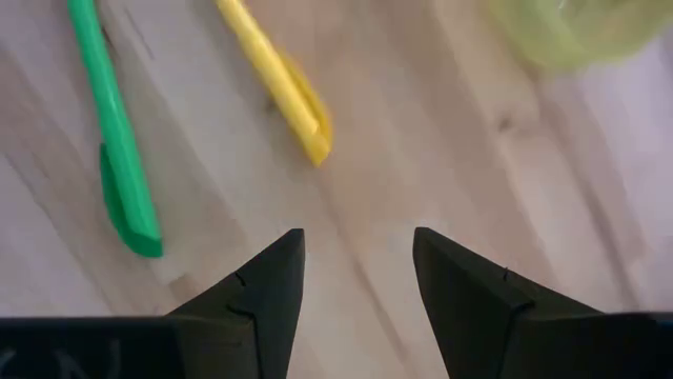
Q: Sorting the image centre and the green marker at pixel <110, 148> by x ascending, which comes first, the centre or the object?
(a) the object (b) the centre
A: a
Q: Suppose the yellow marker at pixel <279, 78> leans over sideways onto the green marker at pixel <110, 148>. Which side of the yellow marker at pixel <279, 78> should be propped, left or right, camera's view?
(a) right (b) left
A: b
